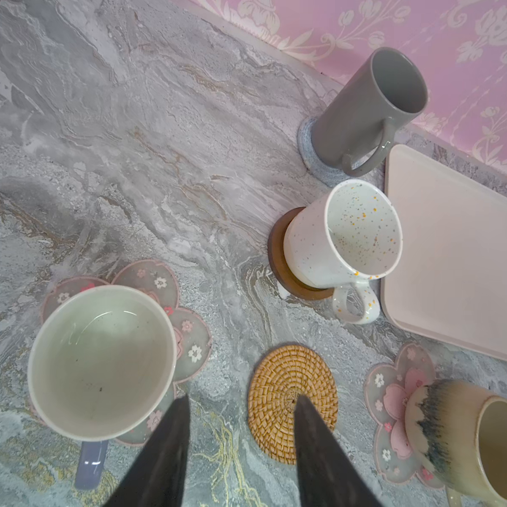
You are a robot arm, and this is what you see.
Q1. Is the dark grey cup at (382, 99)'s width under 0.03 meters?
Options: No | Yes
A1. No

Q2. Which sits further from the lens, the flower coaster at (393, 381) or the dark grey cup at (382, 99)?
Options: the flower coaster | the dark grey cup
A2. the flower coaster

Q3. depth of the tan rattan coaster at (292, 372)
Options: 0.59 meters | 0.16 meters | 0.31 meters | 1.11 meters
A3. 0.31 meters

